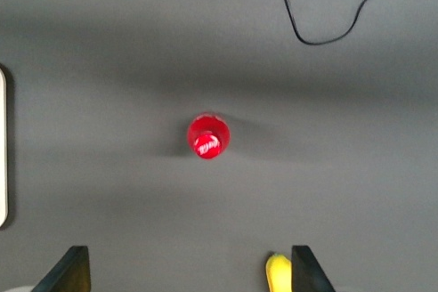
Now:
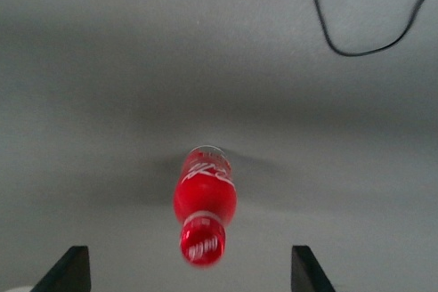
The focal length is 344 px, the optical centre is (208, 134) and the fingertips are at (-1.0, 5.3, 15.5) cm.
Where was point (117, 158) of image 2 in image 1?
[144, 121]
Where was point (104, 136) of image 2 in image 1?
[134, 105]
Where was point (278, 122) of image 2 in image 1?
[261, 94]
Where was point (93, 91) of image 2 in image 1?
[125, 71]
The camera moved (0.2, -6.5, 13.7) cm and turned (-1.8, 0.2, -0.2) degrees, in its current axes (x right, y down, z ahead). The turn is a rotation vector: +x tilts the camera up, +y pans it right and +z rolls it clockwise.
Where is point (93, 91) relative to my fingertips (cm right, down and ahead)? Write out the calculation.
Same point in image 1: (125, 71)
Lens distortion: small
Corrected for the turn = (125, 71) rotated by (1.8, -0.2, 0.2) degrees = (123, 59)
Disparity in y = 59 - 91 = -32 px
Pixels from centre = 59 - 134 = -75 px
Depth = (focal length * move down - pixels from centre * move ahead) / disparity = (344 * (-6.5) - (-75) * 13.7) / (-32) = (-2236 - (-1027.5)) / (-32) = -1208.5 / (-32) = 37.8 cm
Right of the camera = (x - centre x) * depth / focal length = (93 - 208) * 37.8 / 344 = -12.6 cm
Down from the camera = (y - centre y) * depth / focal length = (91 - 134) * 37.8 / 344 = -4.7 cm
Offset = (right, down, depth) - fingertips = (-12.6, -4.7, 37.8) - (-1.0, 5.3, 15.5) = (-11.6, -10.0, 22.3) cm
Would the fingertips close on that exact spot? no
